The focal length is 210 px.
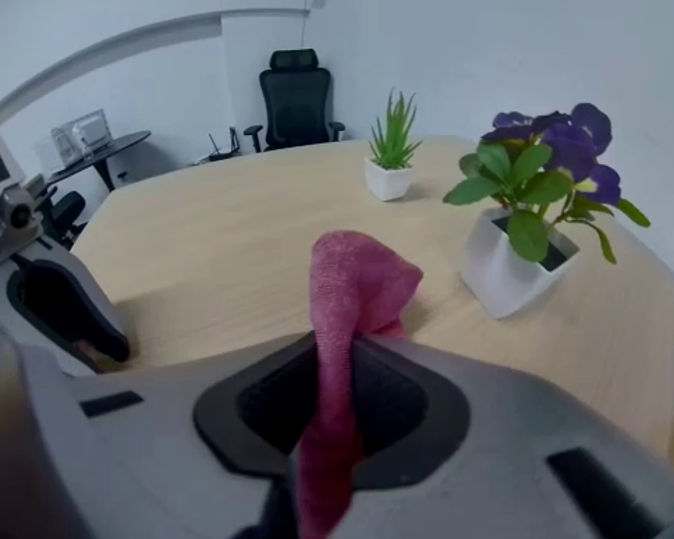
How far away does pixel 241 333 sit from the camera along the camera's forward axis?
0.476 ft

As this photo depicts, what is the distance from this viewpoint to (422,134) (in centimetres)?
78.3

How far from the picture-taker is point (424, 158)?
395 mm

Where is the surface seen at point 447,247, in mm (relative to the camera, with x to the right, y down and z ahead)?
(119, -21, 209)

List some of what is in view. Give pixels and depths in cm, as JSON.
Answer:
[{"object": "cloth", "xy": [354, 275], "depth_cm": 11.0}]

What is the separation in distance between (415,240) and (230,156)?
70.64 inches

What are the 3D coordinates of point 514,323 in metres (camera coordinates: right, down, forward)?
(0.149, 0.052, 0.149)

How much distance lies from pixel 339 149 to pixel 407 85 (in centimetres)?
73.8

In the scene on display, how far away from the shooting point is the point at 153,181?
30.8 centimetres

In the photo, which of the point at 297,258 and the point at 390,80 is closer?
the point at 297,258

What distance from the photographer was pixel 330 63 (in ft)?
3.65

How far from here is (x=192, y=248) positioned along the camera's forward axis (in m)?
0.20

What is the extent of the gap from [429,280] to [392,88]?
1.13m

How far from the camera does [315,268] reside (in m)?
0.11

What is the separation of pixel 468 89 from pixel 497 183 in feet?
2.63

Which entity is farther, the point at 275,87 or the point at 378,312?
the point at 275,87

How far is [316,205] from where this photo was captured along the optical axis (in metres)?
0.26

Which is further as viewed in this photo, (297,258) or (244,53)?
(244,53)
